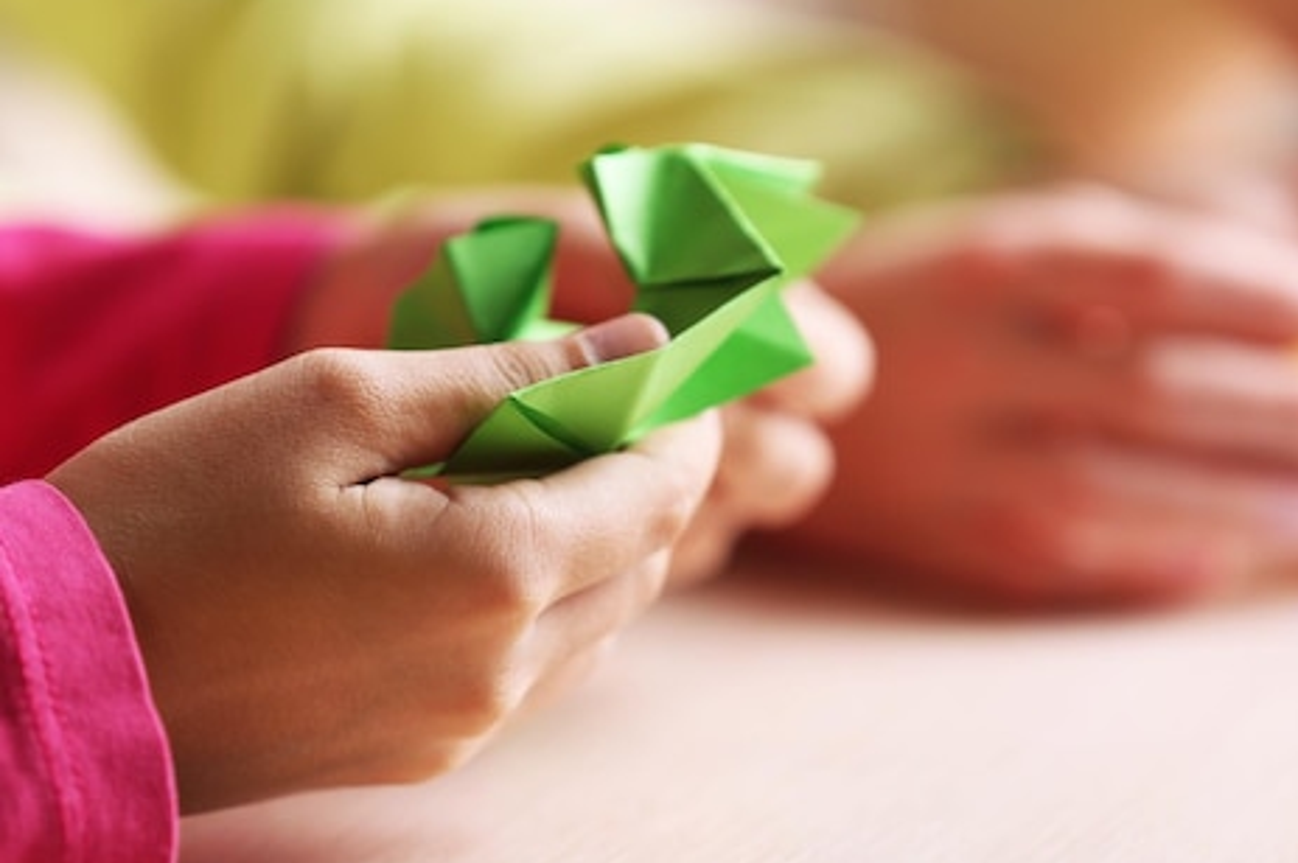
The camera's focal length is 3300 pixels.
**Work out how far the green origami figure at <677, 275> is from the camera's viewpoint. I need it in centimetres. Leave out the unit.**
54.3

